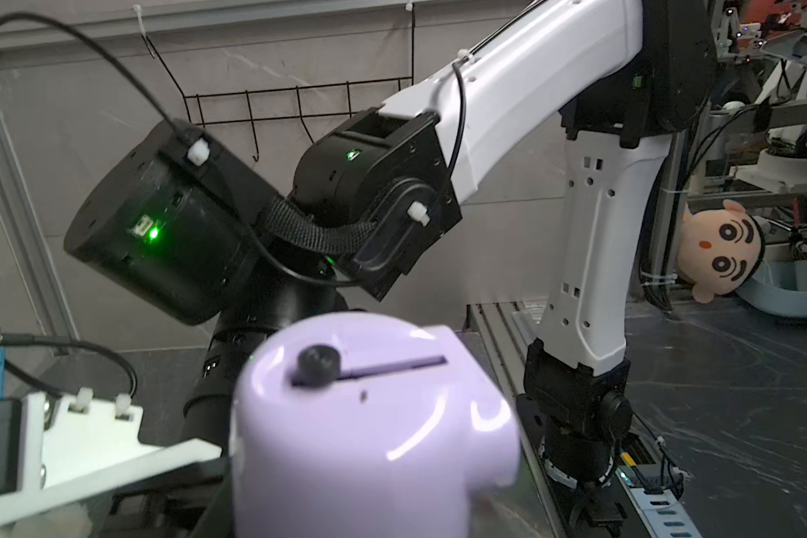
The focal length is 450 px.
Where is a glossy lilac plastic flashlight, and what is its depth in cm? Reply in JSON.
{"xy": [356, 472], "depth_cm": 6.0}
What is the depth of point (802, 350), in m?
0.624
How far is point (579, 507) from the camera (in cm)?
43.1
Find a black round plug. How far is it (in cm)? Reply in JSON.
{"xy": [315, 365], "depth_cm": 7.0}
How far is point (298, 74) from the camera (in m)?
0.677
